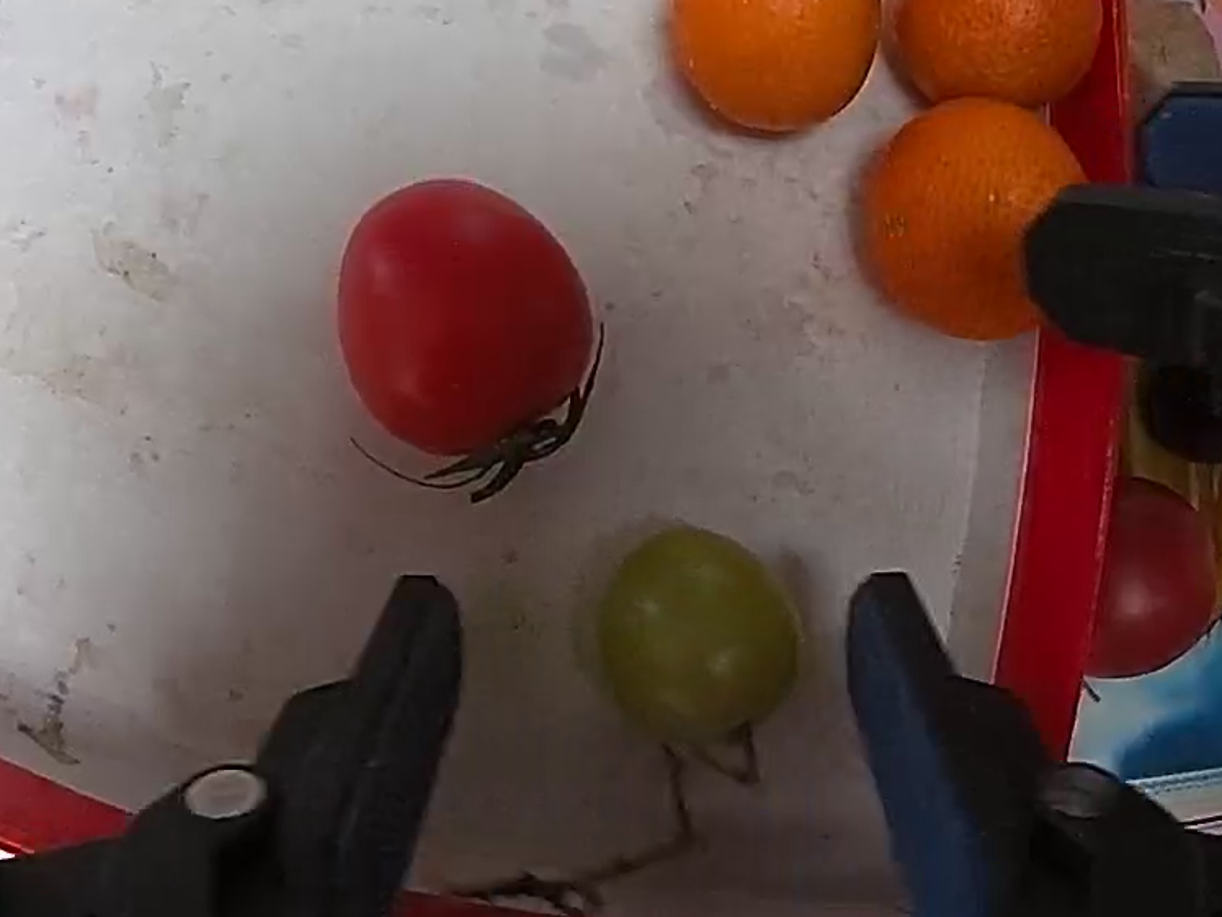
Input: Horizontal position check: is the green fruit at (696, 620) right or left of the red tomato at (1159, 568) in the image?
Output: Left.
Input: Is the green fruit at (696, 620) broader than 0.06 m? Reply YES or NO.
Output: NO.
